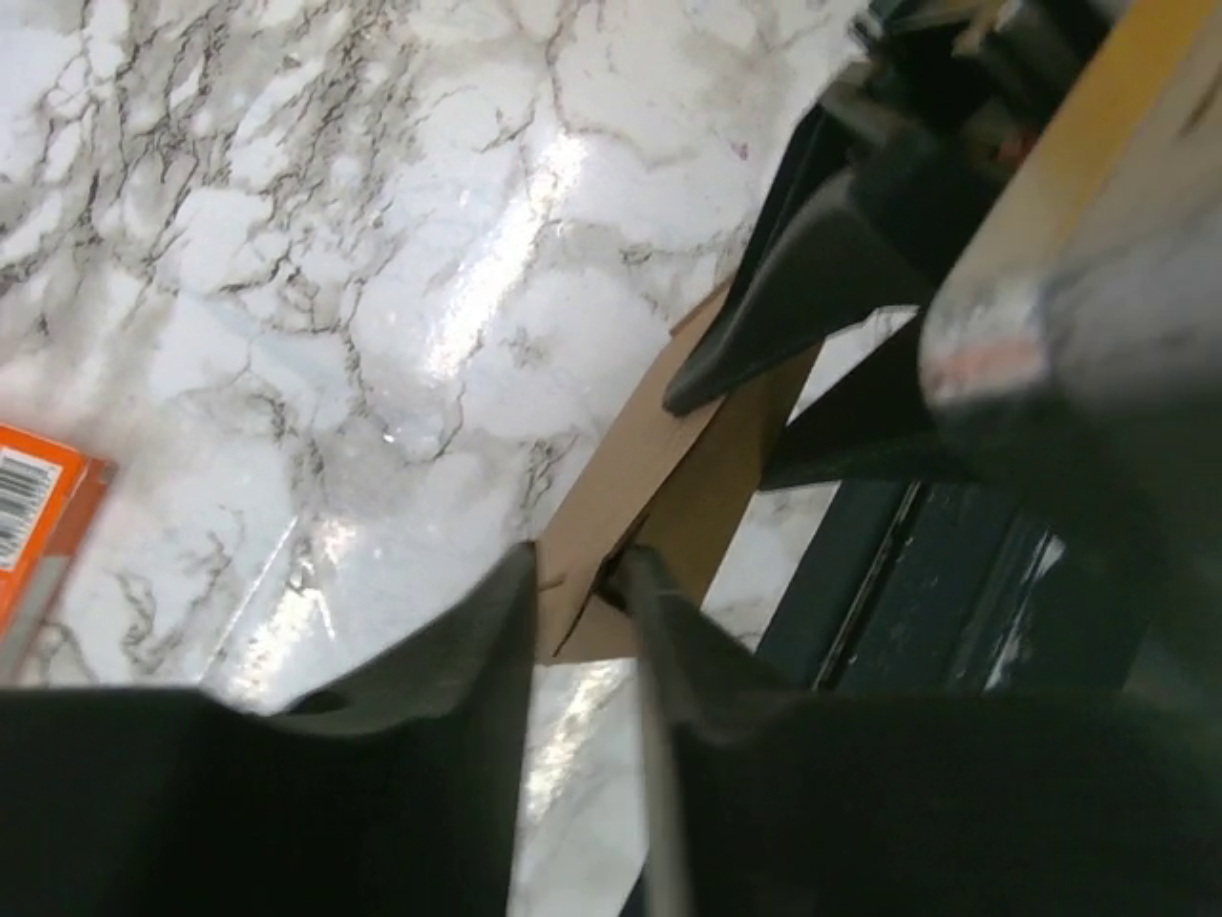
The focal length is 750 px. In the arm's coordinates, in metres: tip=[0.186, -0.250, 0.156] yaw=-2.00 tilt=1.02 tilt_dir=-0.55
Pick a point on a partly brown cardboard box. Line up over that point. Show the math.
Partly brown cardboard box: at (669, 482)
Going straight down, the gripper lands at: (574, 562)
Error right in the image ≈ 0.021 m
Error up in the image ≈ 0.019 m
Image right, in the arm's axes = (cos(yaw), sin(yaw)) = (cos(-2.00), sin(-2.00)) = (-0.416, -0.909)
Image up, in the arm's axes = (-sin(yaw), cos(yaw)) = (0.909, -0.416)
Move = error right × image right + error up × image up = 0.021 × (-0.416, -0.909) + 0.019 × (0.909, -0.416) = (0.009, -0.027) m
New position = tip + move = (0.186, -0.250) + (0.009, -0.027) = (0.195, -0.277) m
Length of the move = √(0.009² + (-0.027)²) = 0.028 m
Lined up to begin with (within 0.02 m)? 0.028 ≥ 0.02, so no
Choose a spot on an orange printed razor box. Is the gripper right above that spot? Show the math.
Orange printed razor box: at (52, 488)
Going straight down, the gripper lands at: (574, 562)
Error right in the image ≈ -0.153 m
Error up in the image ≈ 0.024 m
Image right, in the arm's axes = (cos(yaw), sin(yaw)) = (cos(-2.00), sin(-2.00)) = (-0.416, -0.909)
Image up, in the arm's axes = (-sin(yaw), cos(yaw)) = (0.909, -0.416)
Move = error right × image right + error up × image up = -0.153 × (-0.416, -0.909) + 0.024 × (0.909, -0.416) = (0.085, 0.129) m
New position = tip + move = (0.186, -0.250) + (0.085, 0.129) = (0.271, -0.121) m
Length of the move = √(0.085² + 0.129²) = 0.154 m
Lined up (within 0.02 m)? 0.154 ≥ 0.02, so no
